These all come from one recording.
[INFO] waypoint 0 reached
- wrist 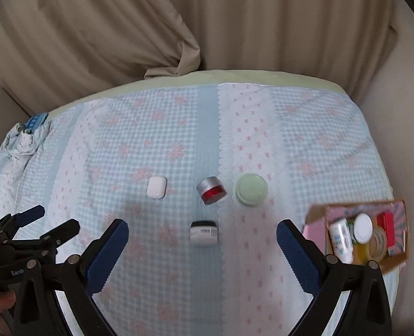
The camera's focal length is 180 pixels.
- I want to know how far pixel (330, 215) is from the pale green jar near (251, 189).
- 18.9 centimetres
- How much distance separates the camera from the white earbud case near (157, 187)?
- 41.8 centimetres
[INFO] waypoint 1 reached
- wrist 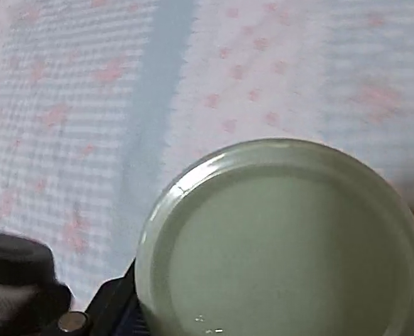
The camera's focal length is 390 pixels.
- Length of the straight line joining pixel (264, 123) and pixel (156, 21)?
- 22.6 centimetres
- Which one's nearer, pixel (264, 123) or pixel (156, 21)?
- pixel (264, 123)
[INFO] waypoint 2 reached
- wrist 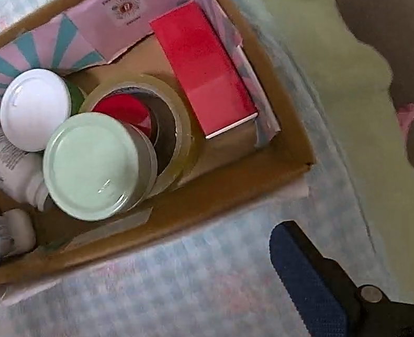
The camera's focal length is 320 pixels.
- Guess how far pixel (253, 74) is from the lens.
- 18.5 centimetres
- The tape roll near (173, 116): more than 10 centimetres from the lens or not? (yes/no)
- yes
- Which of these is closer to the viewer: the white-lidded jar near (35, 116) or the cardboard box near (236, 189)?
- the cardboard box
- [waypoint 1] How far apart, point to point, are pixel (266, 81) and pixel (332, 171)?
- 33.3 centimetres
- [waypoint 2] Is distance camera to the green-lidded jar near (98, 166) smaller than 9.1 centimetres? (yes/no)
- no
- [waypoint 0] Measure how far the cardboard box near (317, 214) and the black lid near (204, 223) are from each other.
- 27.4 centimetres
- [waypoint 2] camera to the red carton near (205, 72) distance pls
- 22.6 centimetres
